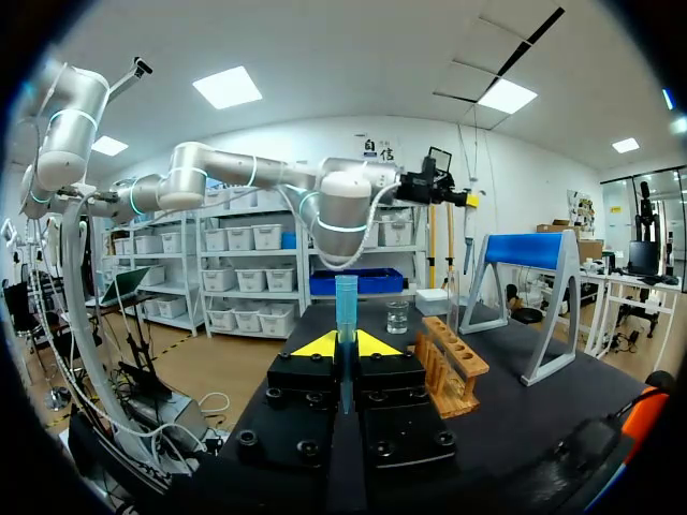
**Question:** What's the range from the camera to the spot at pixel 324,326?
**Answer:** 68.0 centimeters.

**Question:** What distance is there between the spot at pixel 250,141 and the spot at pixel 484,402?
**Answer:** 320.7 centimeters.

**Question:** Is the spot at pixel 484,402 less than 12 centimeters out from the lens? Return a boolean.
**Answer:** False

